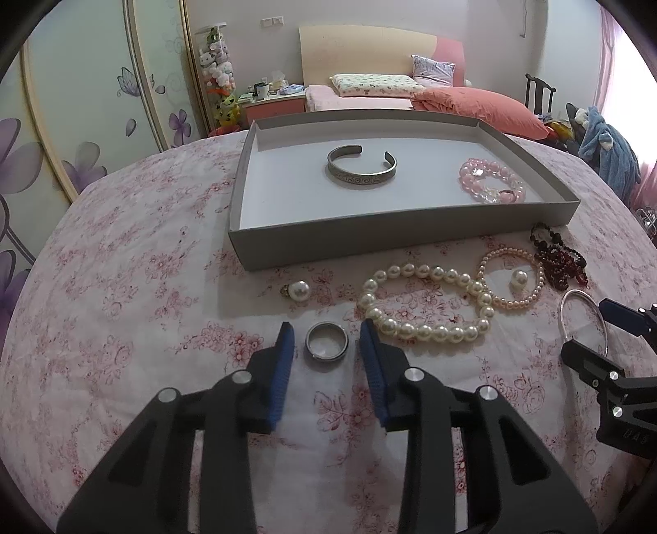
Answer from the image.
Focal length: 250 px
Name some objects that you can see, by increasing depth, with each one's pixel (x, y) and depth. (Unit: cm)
- silver ring: [322, 356], 12.1 cm
- small pink pearl bracelet: [497, 302], 13.1 cm
- white pearl bracelet: [367, 301], 13.4 cm
- pearl earring: [519, 279], 13.5 cm
- pearl earring: [299, 291], 13.7 cm
- pink crystal bracelet: [472, 173], 21.9 cm
- pink pillow: [507, 115], 86.1 cm

